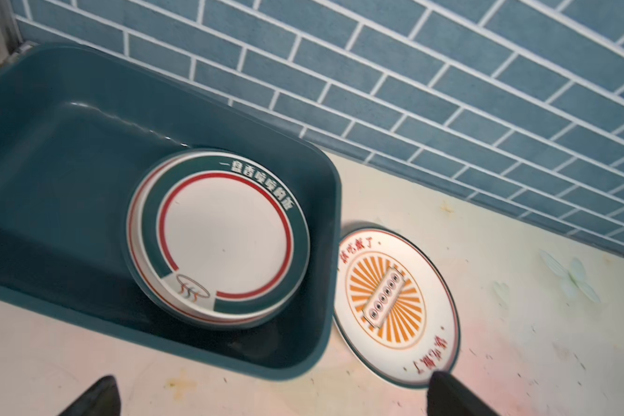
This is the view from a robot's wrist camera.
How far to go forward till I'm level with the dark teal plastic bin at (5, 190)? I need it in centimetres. 22.3 cm
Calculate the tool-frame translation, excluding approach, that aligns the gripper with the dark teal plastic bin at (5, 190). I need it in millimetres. left 257 mm and down 36 mm
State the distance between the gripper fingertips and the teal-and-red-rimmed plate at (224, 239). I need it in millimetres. 243 mm
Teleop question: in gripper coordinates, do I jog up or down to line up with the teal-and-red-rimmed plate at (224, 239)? down
